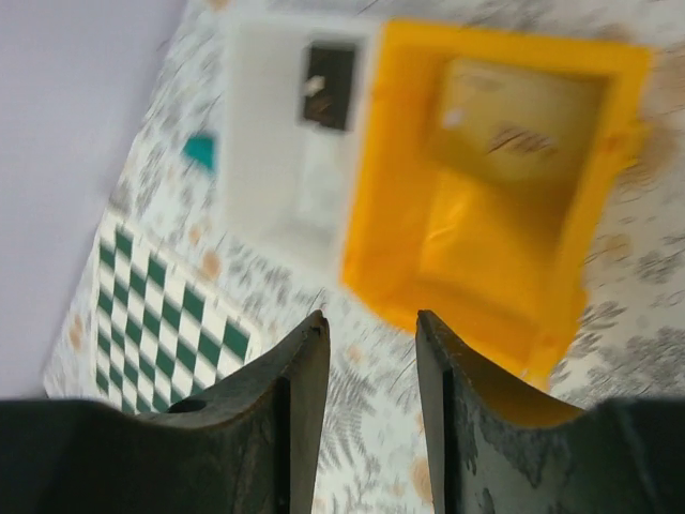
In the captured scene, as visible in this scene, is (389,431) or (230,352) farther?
(230,352)

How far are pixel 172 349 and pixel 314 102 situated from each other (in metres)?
0.374

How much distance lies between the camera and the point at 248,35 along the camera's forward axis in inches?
11.37

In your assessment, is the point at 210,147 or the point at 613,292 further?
the point at 210,147

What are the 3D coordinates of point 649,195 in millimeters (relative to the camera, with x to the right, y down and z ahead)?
(161, -32, 231)

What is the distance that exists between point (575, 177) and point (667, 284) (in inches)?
3.22

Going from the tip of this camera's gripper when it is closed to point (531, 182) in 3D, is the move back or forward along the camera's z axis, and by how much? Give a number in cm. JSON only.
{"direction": "forward", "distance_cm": 8.1}

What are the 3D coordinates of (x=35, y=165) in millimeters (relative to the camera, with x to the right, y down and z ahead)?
(-315, -94, 496)

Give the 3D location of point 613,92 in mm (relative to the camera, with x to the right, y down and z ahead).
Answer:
(103, -62, 168)

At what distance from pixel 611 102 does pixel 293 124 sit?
231 mm

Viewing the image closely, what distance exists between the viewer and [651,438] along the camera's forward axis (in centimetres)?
3.0

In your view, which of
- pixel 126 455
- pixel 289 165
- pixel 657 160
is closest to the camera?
pixel 126 455

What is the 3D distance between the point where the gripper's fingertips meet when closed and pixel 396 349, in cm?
21.6

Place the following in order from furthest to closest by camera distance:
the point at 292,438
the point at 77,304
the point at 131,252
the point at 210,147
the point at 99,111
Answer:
the point at 77,304 > the point at 131,252 > the point at 99,111 > the point at 210,147 > the point at 292,438

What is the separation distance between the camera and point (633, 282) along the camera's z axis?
24.3 cm

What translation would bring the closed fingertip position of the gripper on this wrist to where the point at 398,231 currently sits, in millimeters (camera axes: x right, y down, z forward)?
(25, -35, 135)

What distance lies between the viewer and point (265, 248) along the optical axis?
36.0 cm

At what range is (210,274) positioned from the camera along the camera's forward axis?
1.617 ft

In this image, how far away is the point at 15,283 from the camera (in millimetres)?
637

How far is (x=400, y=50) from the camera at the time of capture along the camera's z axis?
221mm

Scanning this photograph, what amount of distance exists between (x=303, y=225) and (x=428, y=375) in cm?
27.5

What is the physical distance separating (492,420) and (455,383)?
0.082 feet

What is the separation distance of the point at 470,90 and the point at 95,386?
0.742 metres

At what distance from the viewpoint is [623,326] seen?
0.250 metres

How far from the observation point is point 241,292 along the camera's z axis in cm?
46.5

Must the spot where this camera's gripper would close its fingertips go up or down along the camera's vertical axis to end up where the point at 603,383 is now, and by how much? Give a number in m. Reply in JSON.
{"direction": "down", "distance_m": 0.055}

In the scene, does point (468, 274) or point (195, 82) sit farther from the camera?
point (195, 82)
